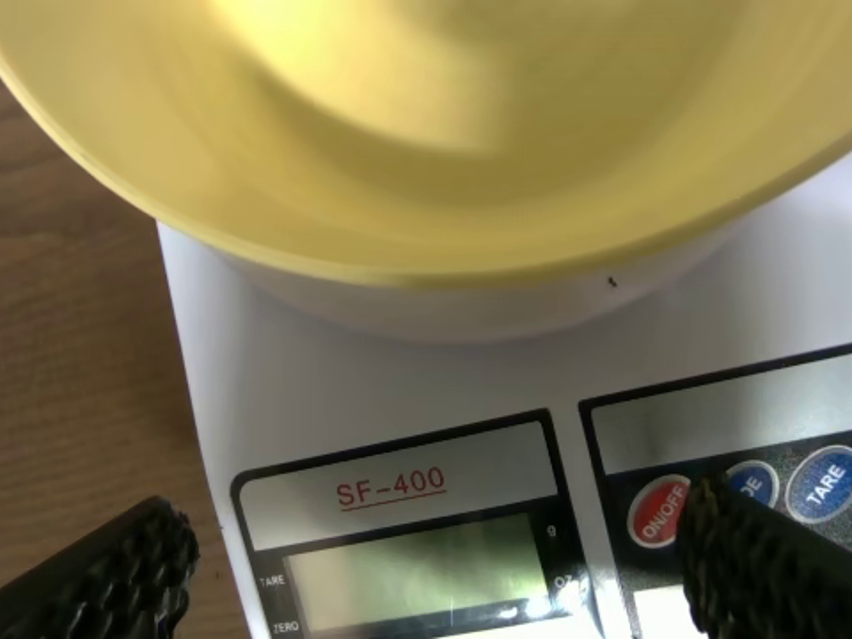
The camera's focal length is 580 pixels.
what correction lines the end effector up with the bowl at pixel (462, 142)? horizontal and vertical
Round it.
1 cm right, 6 cm up.
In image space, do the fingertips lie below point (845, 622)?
No.
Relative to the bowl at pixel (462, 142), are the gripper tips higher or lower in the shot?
Lower.
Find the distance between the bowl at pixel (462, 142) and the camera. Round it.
10 cm.
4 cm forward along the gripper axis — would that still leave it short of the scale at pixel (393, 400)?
No.
